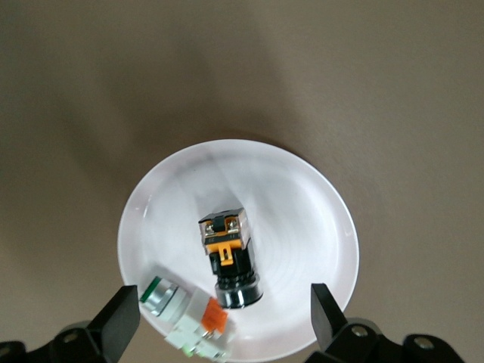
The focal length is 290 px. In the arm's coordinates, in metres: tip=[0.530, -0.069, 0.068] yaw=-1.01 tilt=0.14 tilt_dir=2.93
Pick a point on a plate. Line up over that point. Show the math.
Plate: at (305, 240)
Where the gripper would land: (232, 258)
Offset right in the image ≈ 0.052 m
Offset up in the image ≈ 0.000 m
Image right, in the arm's axes = (cos(yaw), sin(yaw)) = (cos(-1.01), sin(-1.01)) = (0.532, -0.847)
Image up, in the arm's axes = (-sin(yaw), cos(yaw)) = (0.847, 0.532)
Move = offset right × image right + offset up × image up = 0.052 × (0.532, -0.847) + 0.000 × (0.847, 0.532) = (0.028, -0.044) m
New position = tip + move = (0.530, -0.069) + (0.028, -0.044) = (0.558, -0.113) m
Distance to move = √(0.028² + (-0.044)²) = 0.052 m
Lined up already (within 0.02 m)? 0.052 ≥ 0.02, so no
